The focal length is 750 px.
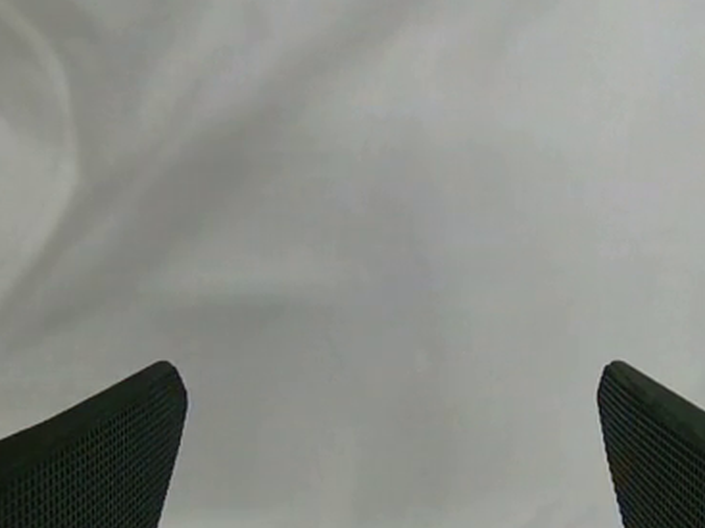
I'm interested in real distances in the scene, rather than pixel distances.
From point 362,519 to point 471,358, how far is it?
0.224ft

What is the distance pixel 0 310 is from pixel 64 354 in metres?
0.022

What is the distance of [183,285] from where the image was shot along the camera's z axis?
24.2 cm

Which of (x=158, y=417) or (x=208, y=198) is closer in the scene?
(x=158, y=417)

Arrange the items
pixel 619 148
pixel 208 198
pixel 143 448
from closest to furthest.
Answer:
pixel 143 448
pixel 208 198
pixel 619 148

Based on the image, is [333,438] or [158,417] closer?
[158,417]

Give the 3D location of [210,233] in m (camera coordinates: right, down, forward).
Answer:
(-0.044, -0.009, 0.241)

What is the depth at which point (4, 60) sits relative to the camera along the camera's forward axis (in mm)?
225

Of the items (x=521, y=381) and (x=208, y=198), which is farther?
(x=521, y=381)

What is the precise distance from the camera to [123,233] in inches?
9.32

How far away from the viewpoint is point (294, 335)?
250 millimetres

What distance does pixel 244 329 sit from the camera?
247mm

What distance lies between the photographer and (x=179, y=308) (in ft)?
0.795

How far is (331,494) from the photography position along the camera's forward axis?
25.9 centimetres

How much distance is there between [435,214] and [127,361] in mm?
110

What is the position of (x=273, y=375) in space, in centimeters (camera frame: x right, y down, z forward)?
(-2.6, 3.7, 25.0)

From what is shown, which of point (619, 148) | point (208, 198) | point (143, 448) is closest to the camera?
point (143, 448)

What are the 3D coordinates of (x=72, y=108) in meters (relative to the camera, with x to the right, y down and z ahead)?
(-0.082, -0.046, 0.230)

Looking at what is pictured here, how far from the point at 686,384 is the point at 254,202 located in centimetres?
17.6

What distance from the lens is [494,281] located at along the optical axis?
0.852ft

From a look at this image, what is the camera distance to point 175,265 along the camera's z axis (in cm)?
24.0

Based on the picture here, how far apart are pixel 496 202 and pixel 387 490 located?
10.8 cm
